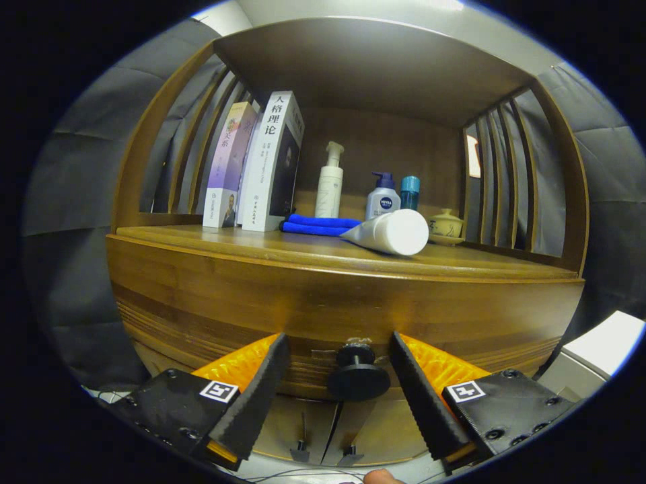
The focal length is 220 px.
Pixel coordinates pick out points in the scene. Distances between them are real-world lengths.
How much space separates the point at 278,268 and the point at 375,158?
546mm

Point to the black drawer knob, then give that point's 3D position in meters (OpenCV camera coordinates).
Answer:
[357,373], at (0.018, 0.087, 0.105)

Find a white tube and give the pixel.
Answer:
(389, 232)

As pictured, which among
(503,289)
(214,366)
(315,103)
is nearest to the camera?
(214,366)

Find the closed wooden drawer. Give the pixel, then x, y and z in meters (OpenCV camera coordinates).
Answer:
(339, 316), at (0.010, 0.055, 0.136)

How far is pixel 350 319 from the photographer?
0.14 meters

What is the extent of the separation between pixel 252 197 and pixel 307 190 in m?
0.27

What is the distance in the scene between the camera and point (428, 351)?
0.335 feet

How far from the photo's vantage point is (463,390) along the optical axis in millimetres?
52

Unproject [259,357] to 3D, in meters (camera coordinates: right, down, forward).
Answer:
(-0.038, 0.075, 0.106)

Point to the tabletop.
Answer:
(211, 242)

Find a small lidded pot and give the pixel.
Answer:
[447,224]

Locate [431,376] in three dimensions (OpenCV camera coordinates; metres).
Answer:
(0.051, 0.075, 0.078)

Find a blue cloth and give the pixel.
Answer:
(318, 222)

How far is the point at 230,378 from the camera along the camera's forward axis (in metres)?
0.08

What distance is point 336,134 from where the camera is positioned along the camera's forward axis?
56.7 cm

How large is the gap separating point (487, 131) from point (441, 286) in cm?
48.7

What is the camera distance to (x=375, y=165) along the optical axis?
0.57 meters

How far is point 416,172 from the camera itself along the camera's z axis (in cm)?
56.0

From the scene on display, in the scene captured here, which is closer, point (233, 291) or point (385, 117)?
point (233, 291)

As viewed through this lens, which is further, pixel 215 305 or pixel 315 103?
pixel 315 103

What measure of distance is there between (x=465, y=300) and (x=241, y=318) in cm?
16.1

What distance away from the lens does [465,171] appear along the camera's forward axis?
0.44m
